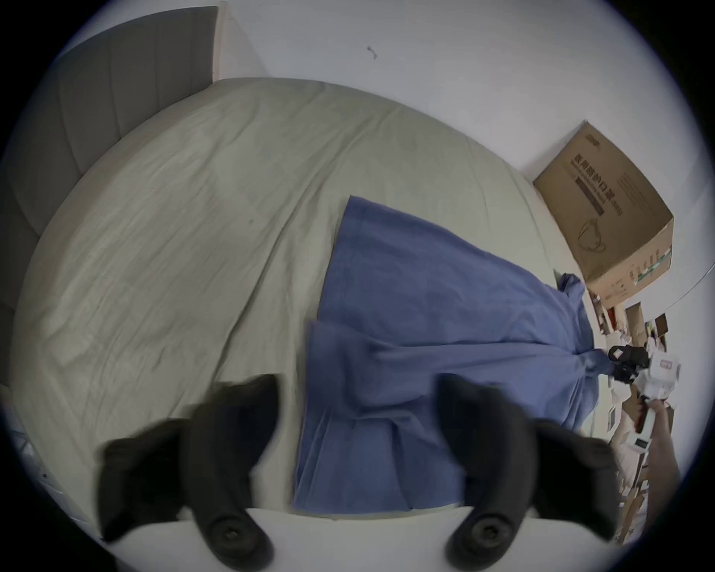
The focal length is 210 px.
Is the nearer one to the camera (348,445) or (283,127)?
(348,445)

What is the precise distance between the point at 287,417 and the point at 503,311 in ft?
0.87

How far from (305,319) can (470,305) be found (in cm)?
17.6

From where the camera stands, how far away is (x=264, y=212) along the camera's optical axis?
0.19 meters

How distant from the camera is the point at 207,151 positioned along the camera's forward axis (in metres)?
0.21

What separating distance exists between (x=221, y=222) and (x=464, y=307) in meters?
0.27

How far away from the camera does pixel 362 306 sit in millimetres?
179

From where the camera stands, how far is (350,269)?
192mm

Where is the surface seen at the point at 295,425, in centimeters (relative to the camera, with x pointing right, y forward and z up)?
(-4.4, 12.5, -9.8)

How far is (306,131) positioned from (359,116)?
0.18 m

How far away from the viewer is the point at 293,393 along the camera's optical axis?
13.5 cm

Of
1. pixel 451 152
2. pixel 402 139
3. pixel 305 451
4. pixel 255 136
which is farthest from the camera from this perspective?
pixel 451 152

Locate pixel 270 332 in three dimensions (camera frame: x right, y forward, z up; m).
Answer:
(-0.066, 0.149, -0.035)

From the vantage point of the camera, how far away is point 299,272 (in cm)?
17.7

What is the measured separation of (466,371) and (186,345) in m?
0.25

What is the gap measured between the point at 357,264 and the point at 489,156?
76.4 centimetres

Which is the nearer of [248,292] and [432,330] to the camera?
[248,292]

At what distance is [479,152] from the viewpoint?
1.825 feet

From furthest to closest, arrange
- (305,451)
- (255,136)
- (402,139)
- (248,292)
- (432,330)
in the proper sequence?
(402,139) > (255,136) > (432,330) > (248,292) > (305,451)

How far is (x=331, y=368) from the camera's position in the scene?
148 mm

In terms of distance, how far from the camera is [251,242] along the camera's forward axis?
0.575 feet

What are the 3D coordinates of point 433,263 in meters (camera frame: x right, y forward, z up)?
(0.085, 0.227, 0.026)

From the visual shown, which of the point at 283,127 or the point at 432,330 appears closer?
the point at 432,330
